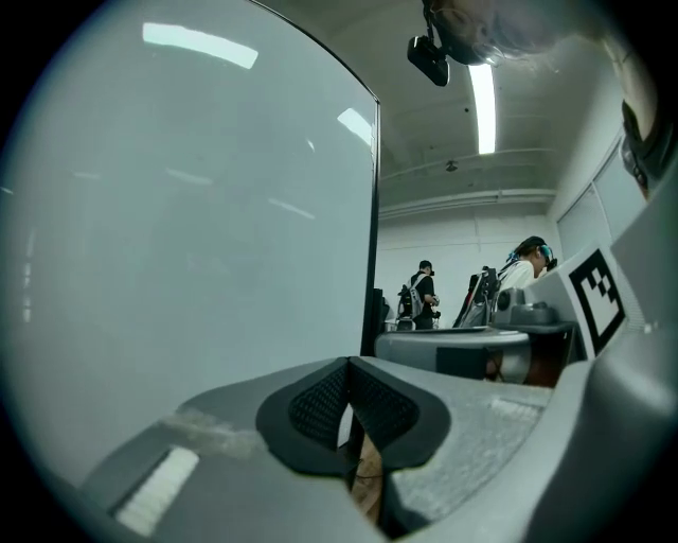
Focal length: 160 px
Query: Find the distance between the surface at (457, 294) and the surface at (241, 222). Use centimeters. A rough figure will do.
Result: 319
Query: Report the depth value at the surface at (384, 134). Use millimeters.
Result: 2145
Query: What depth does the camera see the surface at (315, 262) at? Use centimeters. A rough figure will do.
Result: 18
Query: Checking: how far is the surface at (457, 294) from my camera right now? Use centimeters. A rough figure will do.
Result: 246
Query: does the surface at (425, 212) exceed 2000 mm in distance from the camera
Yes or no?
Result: yes
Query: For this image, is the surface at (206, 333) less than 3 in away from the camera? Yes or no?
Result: no
